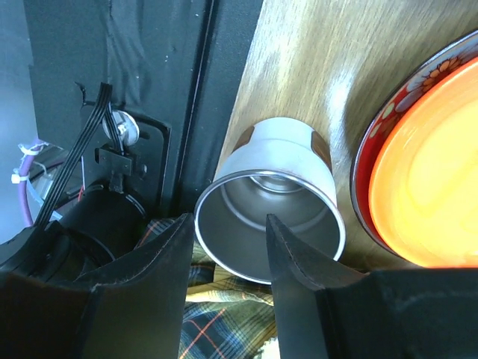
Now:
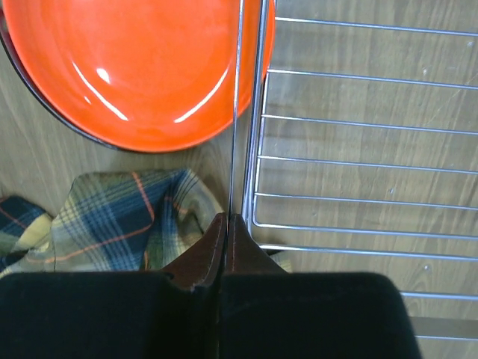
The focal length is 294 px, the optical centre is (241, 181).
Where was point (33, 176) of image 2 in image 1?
hidden
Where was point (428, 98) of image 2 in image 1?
out of view
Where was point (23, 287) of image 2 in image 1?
on the gripper
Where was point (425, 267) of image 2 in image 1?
out of view
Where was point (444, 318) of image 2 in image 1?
out of view
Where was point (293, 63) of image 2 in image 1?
out of view
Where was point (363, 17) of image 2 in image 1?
out of view
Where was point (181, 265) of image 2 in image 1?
on the gripper
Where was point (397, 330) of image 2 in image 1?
on the gripper
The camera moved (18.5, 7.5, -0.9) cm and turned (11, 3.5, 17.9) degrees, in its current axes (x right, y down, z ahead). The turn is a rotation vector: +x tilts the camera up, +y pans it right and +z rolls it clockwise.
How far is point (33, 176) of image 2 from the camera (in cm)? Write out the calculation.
Match in image 1: hidden, so can't triangulate
Depth by eye: about 25.3 cm
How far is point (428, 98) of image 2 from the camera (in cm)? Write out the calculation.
Match in image 1: out of view, so can't triangulate
Depth by eye: about 22.4 cm
